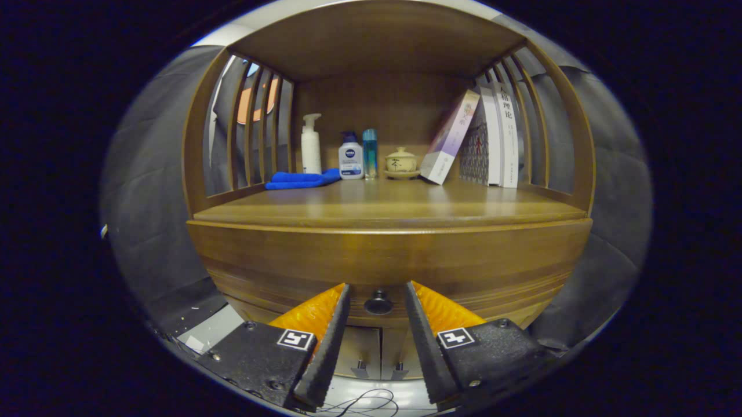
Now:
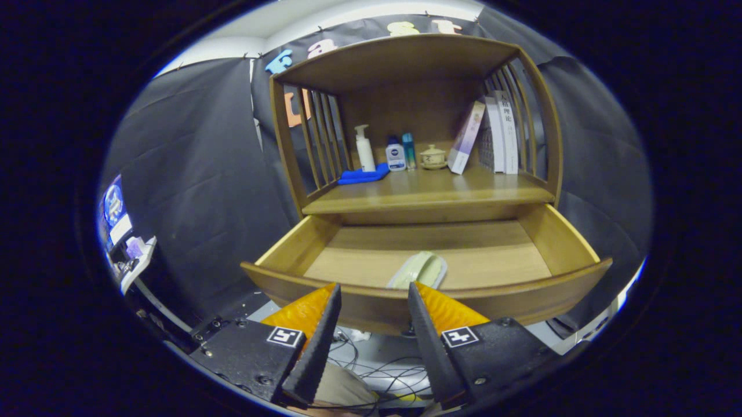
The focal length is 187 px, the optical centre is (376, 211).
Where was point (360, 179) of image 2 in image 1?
[295, 183]
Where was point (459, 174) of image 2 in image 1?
[438, 183]
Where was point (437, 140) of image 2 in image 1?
[408, 143]
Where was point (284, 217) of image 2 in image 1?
hidden
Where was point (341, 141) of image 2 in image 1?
[283, 135]
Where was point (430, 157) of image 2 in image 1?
[398, 161]
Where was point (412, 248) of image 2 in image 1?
hidden
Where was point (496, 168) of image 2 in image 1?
[490, 178]
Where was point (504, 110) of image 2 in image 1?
[503, 104]
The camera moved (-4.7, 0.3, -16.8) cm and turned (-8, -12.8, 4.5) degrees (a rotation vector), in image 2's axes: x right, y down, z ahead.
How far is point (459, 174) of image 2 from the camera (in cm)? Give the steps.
In image 1: (438, 183)
Lens distortion: too large to triangulate
Estimated depth ≈ 44.5 cm
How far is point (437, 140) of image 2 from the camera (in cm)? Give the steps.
In image 1: (408, 143)
Lens distortion: too large to triangulate
Estimated depth ≈ 54.9 cm
